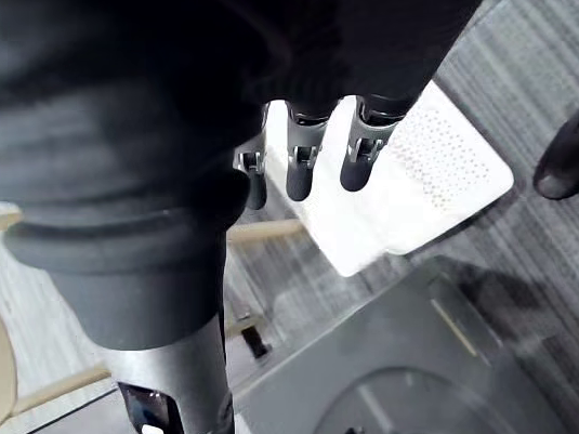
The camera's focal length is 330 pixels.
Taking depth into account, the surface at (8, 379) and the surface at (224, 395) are 23.7 inches apart.
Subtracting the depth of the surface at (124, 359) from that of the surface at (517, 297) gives 19.0 inches.
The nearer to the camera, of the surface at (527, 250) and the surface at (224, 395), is the surface at (224, 395).
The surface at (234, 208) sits 2.4 inches from the camera.
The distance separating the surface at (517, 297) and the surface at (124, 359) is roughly 25.1 inches.
